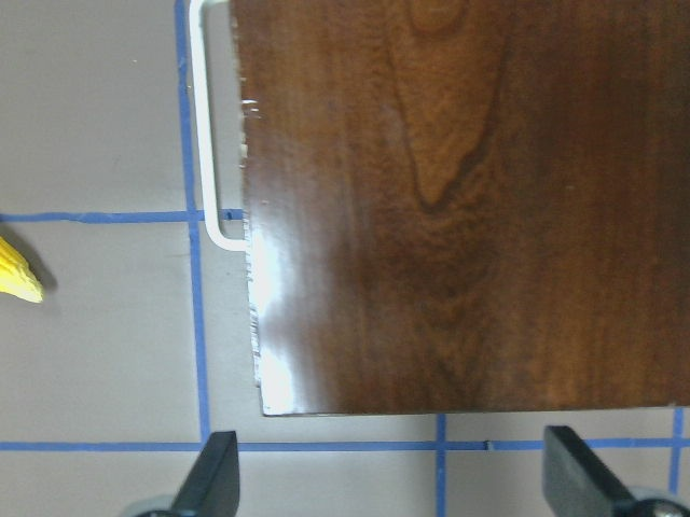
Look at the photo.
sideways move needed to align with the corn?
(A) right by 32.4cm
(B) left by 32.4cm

(B)

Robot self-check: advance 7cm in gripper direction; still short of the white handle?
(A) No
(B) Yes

(B)

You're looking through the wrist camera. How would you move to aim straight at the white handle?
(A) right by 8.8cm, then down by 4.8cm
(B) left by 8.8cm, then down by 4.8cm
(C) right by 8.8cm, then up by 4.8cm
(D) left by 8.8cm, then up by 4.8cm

(D)

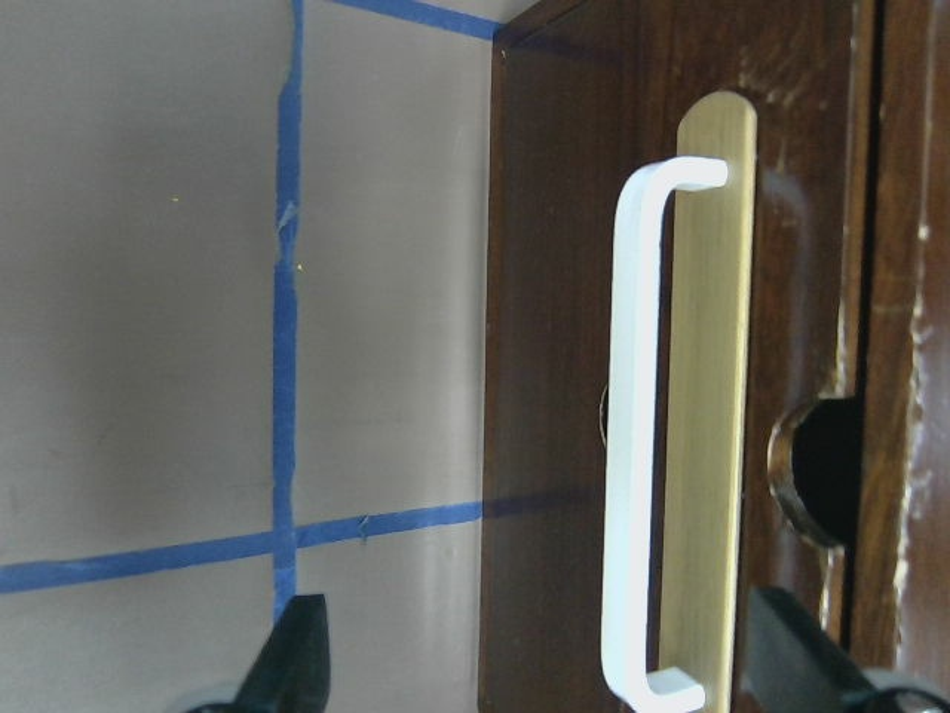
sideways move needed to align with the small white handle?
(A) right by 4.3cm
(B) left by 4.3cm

(A)

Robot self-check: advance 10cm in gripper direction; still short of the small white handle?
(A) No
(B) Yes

(A)

